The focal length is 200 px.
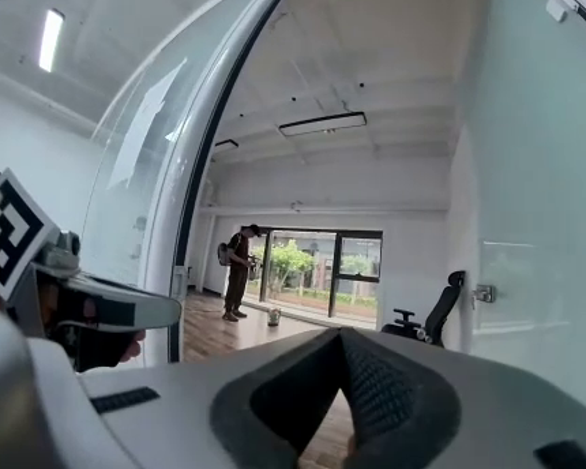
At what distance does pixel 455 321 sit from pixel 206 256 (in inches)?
213.97

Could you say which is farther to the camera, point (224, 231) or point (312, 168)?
point (224, 231)

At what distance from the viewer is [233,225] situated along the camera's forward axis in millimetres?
5192

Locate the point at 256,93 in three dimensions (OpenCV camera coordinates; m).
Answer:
(-0.643, -2.189, 2.883)

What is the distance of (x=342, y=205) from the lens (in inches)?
137.41

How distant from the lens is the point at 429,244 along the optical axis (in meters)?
2.829

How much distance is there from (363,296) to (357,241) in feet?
3.430

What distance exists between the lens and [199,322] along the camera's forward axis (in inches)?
121.13

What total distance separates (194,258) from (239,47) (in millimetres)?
5818

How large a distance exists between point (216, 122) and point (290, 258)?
4.245m

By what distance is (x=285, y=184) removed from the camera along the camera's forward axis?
14.610ft

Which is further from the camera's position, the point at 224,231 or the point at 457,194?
the point at 224,231

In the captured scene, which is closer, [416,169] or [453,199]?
[453,199]

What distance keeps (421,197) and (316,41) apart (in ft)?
8.897

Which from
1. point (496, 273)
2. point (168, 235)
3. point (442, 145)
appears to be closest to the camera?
point (168, 235)

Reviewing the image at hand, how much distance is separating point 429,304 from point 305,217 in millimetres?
2915

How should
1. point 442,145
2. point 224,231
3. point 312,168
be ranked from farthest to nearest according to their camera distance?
point 224,231
point 312,168
point 442,145

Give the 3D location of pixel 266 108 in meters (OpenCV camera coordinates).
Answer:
(-0.517, -2.120, 3.201)

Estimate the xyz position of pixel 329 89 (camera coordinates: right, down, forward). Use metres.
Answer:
(0.440, -2.075, 2.527)

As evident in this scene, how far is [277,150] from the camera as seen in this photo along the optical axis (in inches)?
172.49

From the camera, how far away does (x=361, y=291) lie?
3.614 meters

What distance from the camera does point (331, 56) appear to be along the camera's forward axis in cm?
199.9

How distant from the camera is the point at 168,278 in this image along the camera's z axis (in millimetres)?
375
